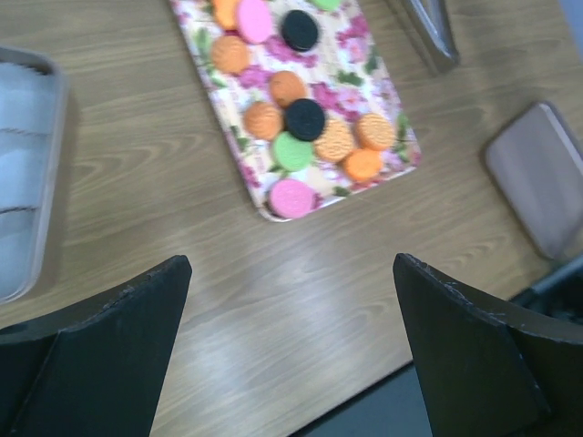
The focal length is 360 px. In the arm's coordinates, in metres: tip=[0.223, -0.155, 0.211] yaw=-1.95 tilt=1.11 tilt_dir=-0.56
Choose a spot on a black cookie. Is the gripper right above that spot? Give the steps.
Black cookie: at (304, 116)
Going straight down, the gripper lands at: (221, 279)
Offset right in the picture ≈ 0.076 m
Offset up in the picture ≈ 0.166 m
Picture right, in the arm's axes = (cos(yaw), sin(yaw)) = (cos(-1.95), sin(-1.95)) = (-0.370, -0.929)
Picture up, in the arm's axes = (-sin(yaw), cos(yaw)) = (0.929, -0.370)
Move = offset right × picture right + offset up × picture up = 0.076 × (-0.370, -0.929) + 0.166 × (0.929, -0.370) = (0.126, -0.132) m
Goal = tip + move = (0.223, -0.155) + (0.126, -0.132) = (0.349, -0.287) m
Distance to move = √(0.126² + (-0.132)²) = 0.182 m
Lined up (within 0.02 m)? 0.182 ≥ 0.02, so no
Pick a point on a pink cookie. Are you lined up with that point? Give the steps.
Pink cookie: at (290, 195)
Going straight down, the gripper lands at: (221, 279)
Offset right in the picture ≈ 0.063 m
Offset up in the picture ≈ 0.083 m
Picture right, in the arm's axes = (cos(yaw), sin(yaw)) = (cos(-1.95), sin(-1.95)) = (-0.370, -0.929)
Picture up, in the arm's axes = (-sin(yaw), cos(yaw)) = (0.929, -0.370)
Move = offset right × picture right + offset up × picture up = 0.063 × (-0.370, -0.929) + 0.083 × (0.929, -0.370) = (0.054, -0.089) m
Goal = tip + move = (0.223, -0.155) + (0.054, -0.089) = (0.277, -0.244) m
Distance to move = √(0.054² + (-0.089)²) = 0.104 m
Lined up (within 0.02 m)? 0.104 ≥ 0.02, so no
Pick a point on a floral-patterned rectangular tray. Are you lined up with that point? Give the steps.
Floral-patterned rectangular tray: at (344, 75)
Going straight down, the gripper lands at: (221, 279)
Offset right in the picture ≈ 0.134 m
Offset up in the picture ≈ 0.239 m
Picture right, in the arm's axes = (cos(yaw), sin(yaw)) = (cos(-1.95), sin(-1.95)) = (-0.370, -0.929)
Picture up, in the arm's axes = (-sin(yaw), cos(yaw)) = (0.929, -0.370)
Move = offset right × picture right + offset up × picture up = 0.134 × (-0.370, -0.929) + 0.239 × (0.929, -0.370) = (0.172, -0.213) m
Goal = tip + move = (0.223, -0.155) + (0.172, -0.213) = (0.395, -0.368) m
Distance to move = √(0.172² + (-0.213)²) = 0.274 m
Lined up (within 0.02 m)? 0.274 ≥ 0.02, so no
